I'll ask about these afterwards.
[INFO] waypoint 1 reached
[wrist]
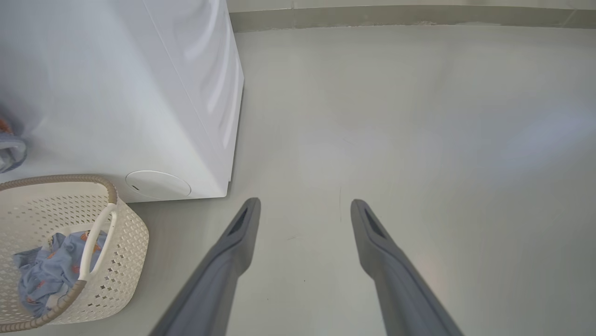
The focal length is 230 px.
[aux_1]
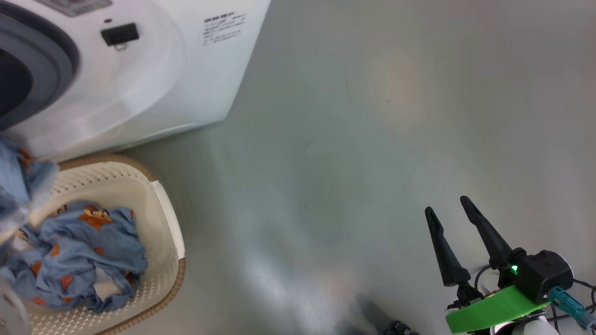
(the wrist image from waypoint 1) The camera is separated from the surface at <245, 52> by 77.7 cm.
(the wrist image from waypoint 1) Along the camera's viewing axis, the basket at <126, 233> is 33.9 cm out.
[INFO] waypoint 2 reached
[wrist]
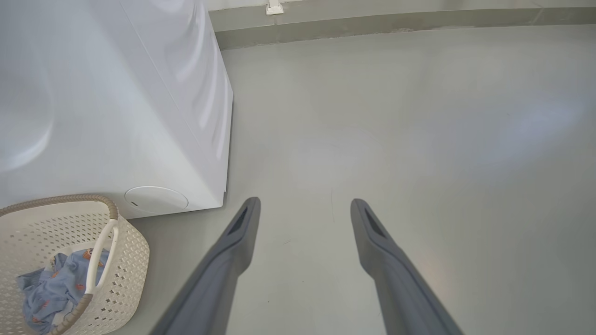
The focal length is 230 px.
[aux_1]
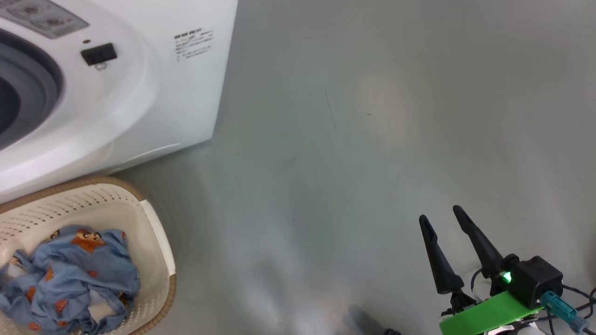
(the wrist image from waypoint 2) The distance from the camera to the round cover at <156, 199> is 41.6 cm.
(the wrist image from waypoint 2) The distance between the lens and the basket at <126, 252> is 34.8 cm.
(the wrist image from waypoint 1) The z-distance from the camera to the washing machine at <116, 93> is 24.0 cm.
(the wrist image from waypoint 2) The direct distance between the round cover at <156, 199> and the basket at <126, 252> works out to 10.0 cm.
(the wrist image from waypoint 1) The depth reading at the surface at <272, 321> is 33.0 cm.
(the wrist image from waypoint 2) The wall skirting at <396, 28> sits 88.8 cm from the camera.
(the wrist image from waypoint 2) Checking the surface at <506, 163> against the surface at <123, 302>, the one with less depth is the surface at <123, 302>.
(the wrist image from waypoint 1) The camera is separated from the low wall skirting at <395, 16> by 82.1 cm.
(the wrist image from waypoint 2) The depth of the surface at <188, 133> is 35.0 cm.
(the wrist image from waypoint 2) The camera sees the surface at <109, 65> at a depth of 21.6 cm.
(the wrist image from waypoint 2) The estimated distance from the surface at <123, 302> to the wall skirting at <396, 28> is 113.8 cm.
